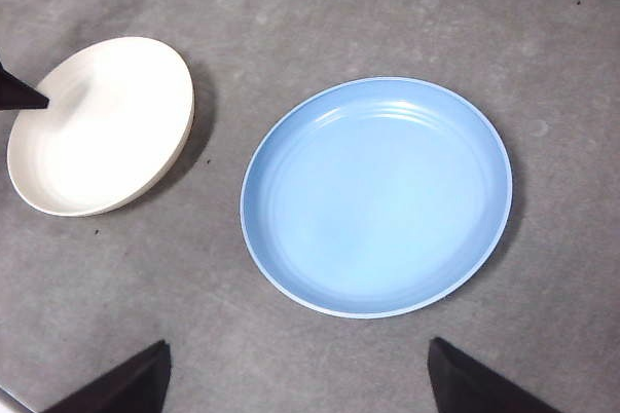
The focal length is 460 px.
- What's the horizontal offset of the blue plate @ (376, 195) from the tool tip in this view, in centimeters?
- 6.0 cm right
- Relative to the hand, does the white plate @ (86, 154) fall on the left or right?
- Left
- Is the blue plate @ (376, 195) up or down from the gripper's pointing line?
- Down
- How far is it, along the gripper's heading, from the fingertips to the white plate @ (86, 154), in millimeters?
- Approx. 352 mm
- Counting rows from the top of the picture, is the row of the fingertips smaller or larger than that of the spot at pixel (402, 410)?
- Smaller
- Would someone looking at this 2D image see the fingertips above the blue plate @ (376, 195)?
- No
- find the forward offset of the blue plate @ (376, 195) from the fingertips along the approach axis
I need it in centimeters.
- Approx. 24.8 cm
